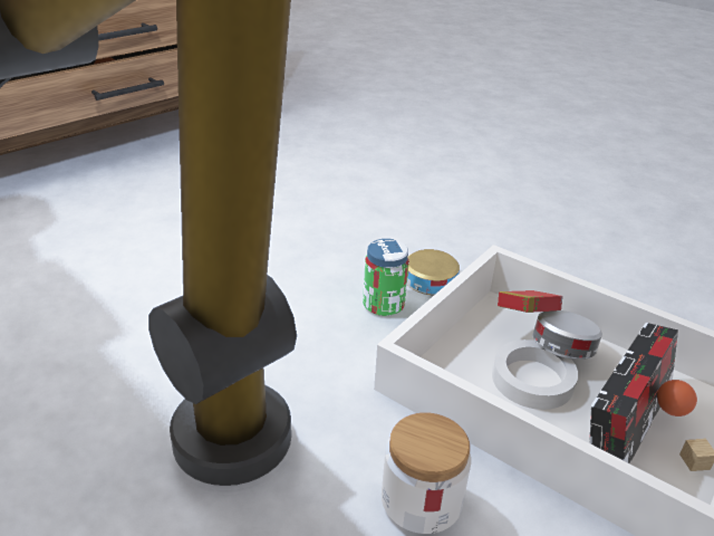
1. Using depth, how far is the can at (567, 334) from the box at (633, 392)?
0.137 m.
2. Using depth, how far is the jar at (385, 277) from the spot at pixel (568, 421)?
0.303 m.
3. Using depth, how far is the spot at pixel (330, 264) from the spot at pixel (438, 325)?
0.246 m.
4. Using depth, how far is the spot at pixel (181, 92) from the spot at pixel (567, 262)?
0.800 m.
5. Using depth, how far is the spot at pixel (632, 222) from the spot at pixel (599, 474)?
0.680 m.
